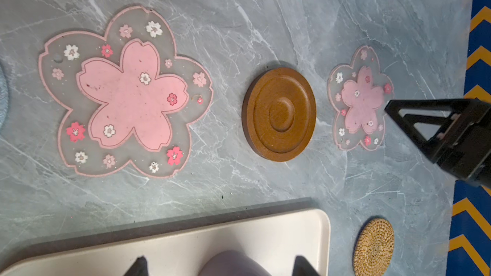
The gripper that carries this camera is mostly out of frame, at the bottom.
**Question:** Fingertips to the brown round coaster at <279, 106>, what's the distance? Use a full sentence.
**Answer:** The distance separating the brown round coaster at <279, 106> from the fingertips is 23.8 cm.

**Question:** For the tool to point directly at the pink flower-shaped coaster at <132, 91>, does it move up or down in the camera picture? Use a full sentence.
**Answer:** For the jaws to point directly at the pink flower-shaped coaster at <132, 91>, the camera frame direction is up.

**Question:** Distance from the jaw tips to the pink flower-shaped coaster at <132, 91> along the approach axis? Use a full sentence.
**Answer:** In the pointing direction, the distance still to close between the jaws and the pink flower-shaped coaster at <132, 91> is 16.4 cm.

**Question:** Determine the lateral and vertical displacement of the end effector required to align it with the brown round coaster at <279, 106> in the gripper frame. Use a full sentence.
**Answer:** To center the brown round coaster at <279, 106> on the tool axis, the gripper moves 7.6 cm to the right and 2.3 cm down.

